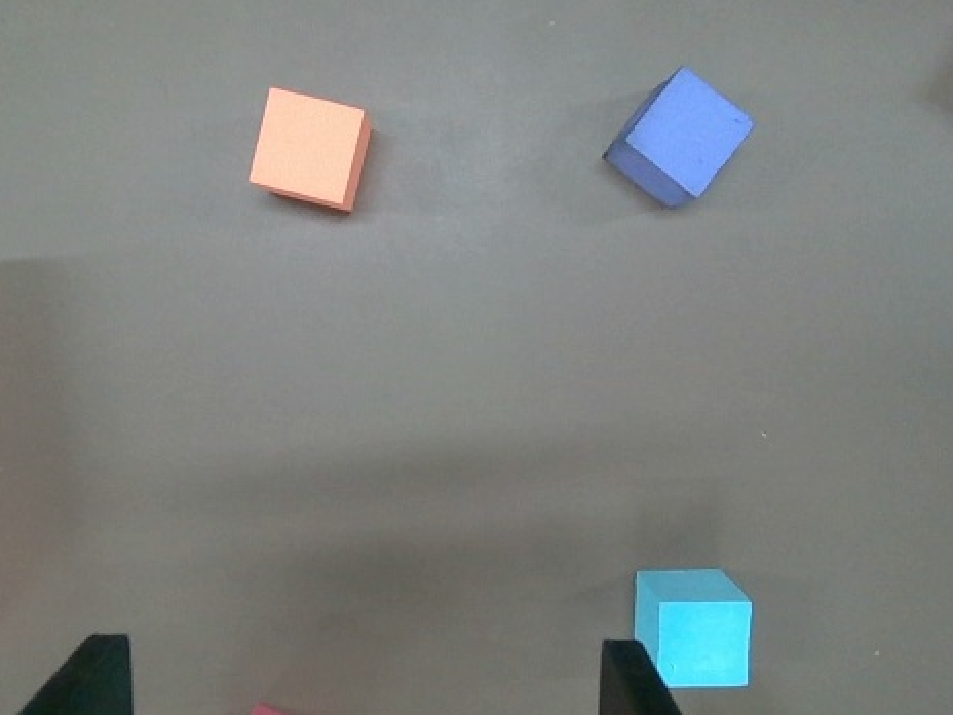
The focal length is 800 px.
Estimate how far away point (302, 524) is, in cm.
57.1
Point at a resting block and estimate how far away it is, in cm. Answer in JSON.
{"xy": [689, 130], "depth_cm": 48.8}
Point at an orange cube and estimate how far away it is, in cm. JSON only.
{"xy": [311, 153], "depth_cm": 48.8}
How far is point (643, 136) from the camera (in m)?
0.489
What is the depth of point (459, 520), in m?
0.571
